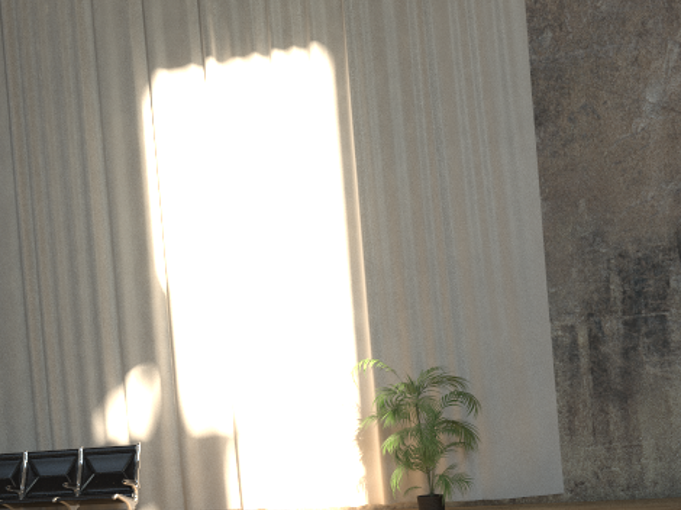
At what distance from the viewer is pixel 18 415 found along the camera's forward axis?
1283 centimetres

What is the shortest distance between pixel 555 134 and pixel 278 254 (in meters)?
2.73

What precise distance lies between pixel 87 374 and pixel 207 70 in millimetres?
3209

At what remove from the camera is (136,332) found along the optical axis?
496 inches

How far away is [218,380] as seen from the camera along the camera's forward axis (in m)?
12.4

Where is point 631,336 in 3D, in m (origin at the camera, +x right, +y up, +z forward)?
(2.56, -0.75, 11.68)

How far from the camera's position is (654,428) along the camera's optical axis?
11574mm

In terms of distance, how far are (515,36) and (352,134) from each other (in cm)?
164

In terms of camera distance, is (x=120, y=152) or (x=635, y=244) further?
(x=120, y=152)

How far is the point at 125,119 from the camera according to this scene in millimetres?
12784

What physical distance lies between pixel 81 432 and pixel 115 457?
1.08 metres

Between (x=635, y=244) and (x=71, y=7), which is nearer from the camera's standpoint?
(x=635, y=244)

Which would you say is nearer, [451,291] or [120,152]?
[451,291]

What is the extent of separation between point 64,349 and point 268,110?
3126 millimetres

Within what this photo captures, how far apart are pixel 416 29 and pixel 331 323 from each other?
2.78 metres

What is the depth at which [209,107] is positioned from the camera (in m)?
12.5

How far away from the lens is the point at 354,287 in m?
12.2

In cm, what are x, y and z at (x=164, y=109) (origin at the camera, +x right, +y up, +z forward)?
(-173, 142, 1265)

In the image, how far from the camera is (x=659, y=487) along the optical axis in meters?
11.5

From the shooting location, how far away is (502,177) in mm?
11857

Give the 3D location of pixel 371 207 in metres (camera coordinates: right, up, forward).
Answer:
(0.28, 0.42, 12.15)
